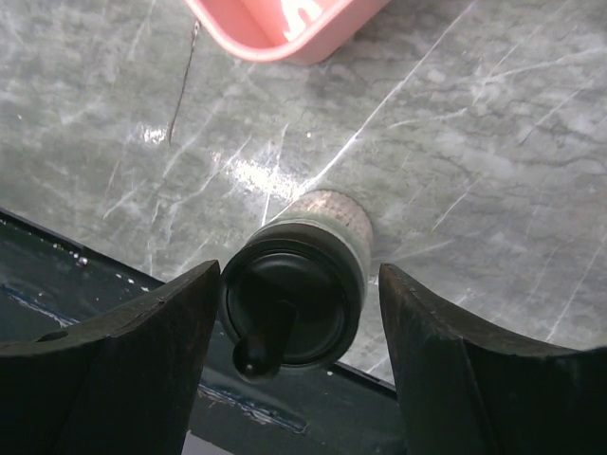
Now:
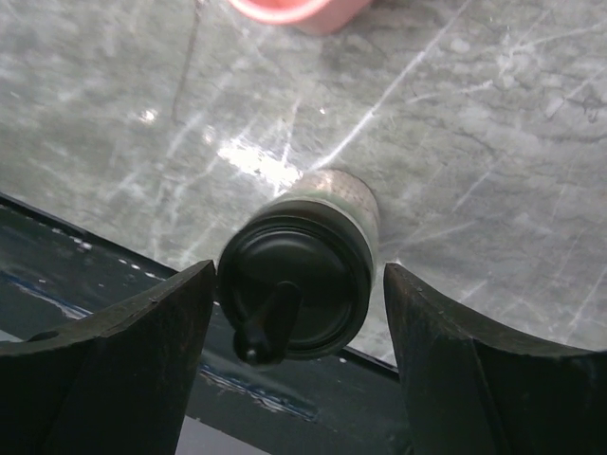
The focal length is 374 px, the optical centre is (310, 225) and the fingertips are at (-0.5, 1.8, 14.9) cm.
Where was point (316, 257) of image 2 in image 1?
[310, 277]
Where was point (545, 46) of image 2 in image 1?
[515, 78]
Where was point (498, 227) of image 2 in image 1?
[476, 245]
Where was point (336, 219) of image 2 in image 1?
[328, 241]
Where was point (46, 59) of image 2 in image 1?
[51, 84]
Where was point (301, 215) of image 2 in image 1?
[295, 238]
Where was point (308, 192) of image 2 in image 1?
[301, 215]
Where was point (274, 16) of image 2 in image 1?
[259, 55]
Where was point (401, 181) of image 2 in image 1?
[383, 201]
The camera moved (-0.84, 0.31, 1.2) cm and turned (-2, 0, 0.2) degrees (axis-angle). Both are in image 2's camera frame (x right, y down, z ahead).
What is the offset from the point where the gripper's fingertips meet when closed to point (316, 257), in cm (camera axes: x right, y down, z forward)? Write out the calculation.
Match in image 1: (310, 277)
Lens distortion: small
With the camera's turn undone = (310, 277) rotated by (2, 0, -0.2) degrees = (310, 264)
Disparity in y = 264 − 257 = 7 px, too small to triangulate
Depth ≈ 13.2 cm
Right of the camera = (x − centre x) × depth / focal length = (316 − 310) × 13.2 / 374 = 0.2 cm
Down from the camera = (y − centre y) × depth / focal length = (257 − 225) × 13.2 / 374 = 1.1 cm
Offset = (right, down, depth) − fingertips = (0.2, 1.1, 13.2) − (-0.5, 1.8, 14.9) = (0.7, -0.7, -1.7) cm
Would closing now pinch that exact spot? maybe
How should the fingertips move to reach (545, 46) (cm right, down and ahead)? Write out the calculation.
Match in image 1: (515, 78)
Lens distortion: small
With the camera's turn undone = (515, 78) rotated by (2, 0, -0.2) degrees = (517, 62)
Disparity in x = 517 − 545 = -28 px
Pixels from centre = 517 − 310 = 207 px
Depth = (focal length × move right − pixels from centre × move ahead) / disparity = (374 × (-0.84) − 207 × 1.2) / (-28) = (-314.16 − 248.4) / (-28) = -562.56 / (-28) = 20.1 cm
Right of the camera ≈ 12.8 cm
Down from the camera ≈ -9.7 cm
Offset = (right, down, depth) − fingertips = (12.8, -9.7, 20.1) − (-0.5, 1.8, 14.9) = (13.3, -11.5, 5.2) cm
Would closing now pinch that exact spot? no
